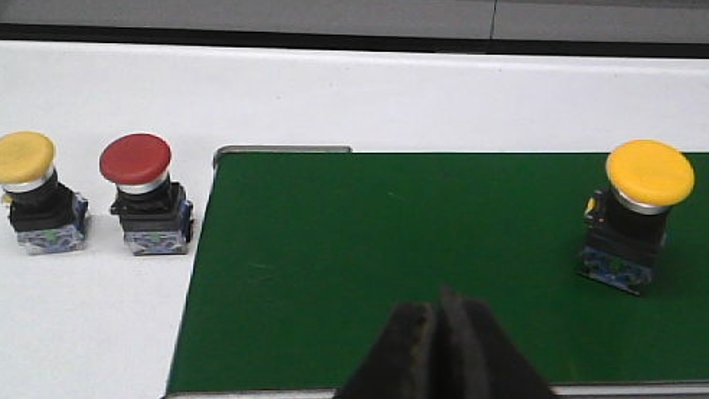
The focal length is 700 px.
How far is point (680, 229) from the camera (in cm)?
39.0
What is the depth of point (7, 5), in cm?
56.6
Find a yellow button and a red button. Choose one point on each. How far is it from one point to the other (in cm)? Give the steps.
Yellow button: at (649, 170), depth ≈ 32.9 cm
Red button: at (136, 159), depth ≈ 40.0 cm
Difference in the image plane ≈ 26.8 cm
Depth difference = 40.0 - 32.9 = 7.1 cm
Straight-line distance = sqrt(difference in the image plane^2 + depth difference^2) = sqrt(26.8^2 + 7.1^2) = 27.7 cm
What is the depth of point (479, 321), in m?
0.107
